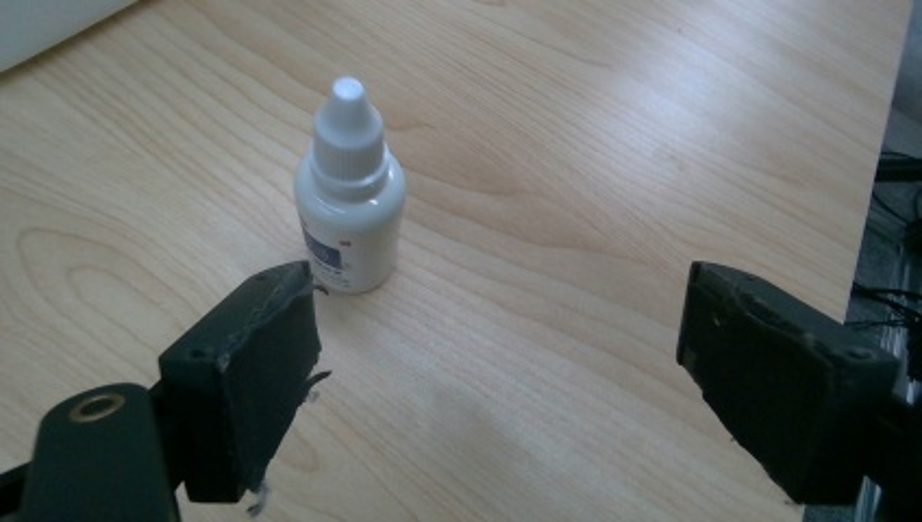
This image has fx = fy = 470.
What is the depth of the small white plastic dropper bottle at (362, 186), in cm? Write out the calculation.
True size ≈ 2.9 cm
Opposite edges: (297, 177), (405, 193)
Size in pixels = √((405 - 297)² + (193 - 177)²) = 109 px
Depth = focal length × true size / size in pixels = 470 × 2.9 / 109 = 12.5 cm
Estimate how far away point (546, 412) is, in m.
0.162
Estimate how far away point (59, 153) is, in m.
0.170
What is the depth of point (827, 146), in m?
0.249
